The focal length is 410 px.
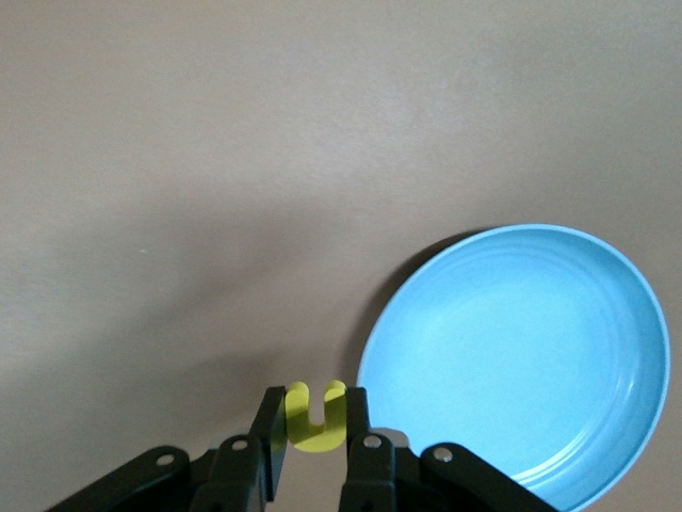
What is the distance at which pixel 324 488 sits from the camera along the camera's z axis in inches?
10.56

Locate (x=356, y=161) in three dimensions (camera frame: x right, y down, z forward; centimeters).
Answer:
(0.8, -5.6, 23.9)

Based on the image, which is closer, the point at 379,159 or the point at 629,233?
the point at 379,159

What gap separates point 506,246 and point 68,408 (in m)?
0.276

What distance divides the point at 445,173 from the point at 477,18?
0.292 ft

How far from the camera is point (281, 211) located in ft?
0.782

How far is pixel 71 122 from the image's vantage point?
21.7cm

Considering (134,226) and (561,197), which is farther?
(561,197)

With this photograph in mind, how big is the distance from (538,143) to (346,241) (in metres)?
0.132

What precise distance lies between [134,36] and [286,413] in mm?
205

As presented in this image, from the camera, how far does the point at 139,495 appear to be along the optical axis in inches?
3.78

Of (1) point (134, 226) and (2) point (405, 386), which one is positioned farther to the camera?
(2) point (405, 386)

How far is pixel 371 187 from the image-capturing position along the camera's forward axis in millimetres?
242

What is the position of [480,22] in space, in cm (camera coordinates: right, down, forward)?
(7.9, -13.5, 23.5)

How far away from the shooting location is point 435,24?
0.232 m

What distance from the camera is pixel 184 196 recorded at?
0.230 meters

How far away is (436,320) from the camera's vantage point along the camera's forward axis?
0.254 meters
